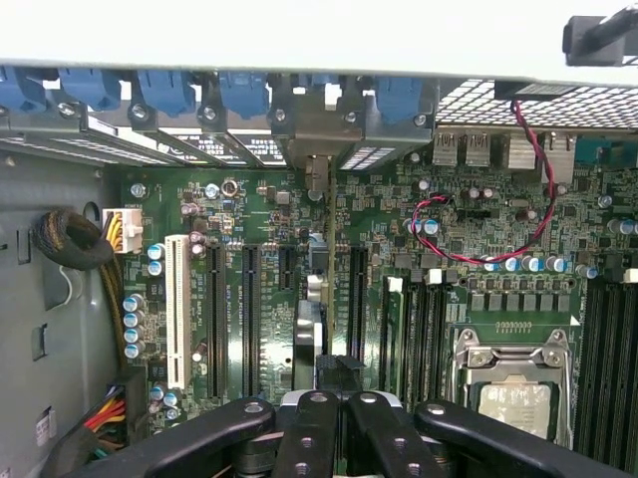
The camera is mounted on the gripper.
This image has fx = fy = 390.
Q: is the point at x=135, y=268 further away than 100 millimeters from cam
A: yep
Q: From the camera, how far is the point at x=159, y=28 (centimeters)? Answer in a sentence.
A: The range from the camera to the point at x=159, y=28 is 7 centimeters.
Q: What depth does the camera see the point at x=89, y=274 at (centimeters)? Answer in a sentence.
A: The camera is separated from the point at x=89, y=274 by 20 centimeters.
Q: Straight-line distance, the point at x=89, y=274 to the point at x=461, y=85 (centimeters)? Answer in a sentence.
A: A straight line from the point at x=89, y=274 to the point at x=461, y=85 would be 20 centimeters long.
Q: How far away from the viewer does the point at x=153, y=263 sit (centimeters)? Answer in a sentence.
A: From the viewpoint of this photo, the point at x=153, y=263 is 22 centimeters away.
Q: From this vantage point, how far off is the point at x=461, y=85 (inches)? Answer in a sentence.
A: The camera sees the point at x=461, y=85 at a depth of 5 inches.
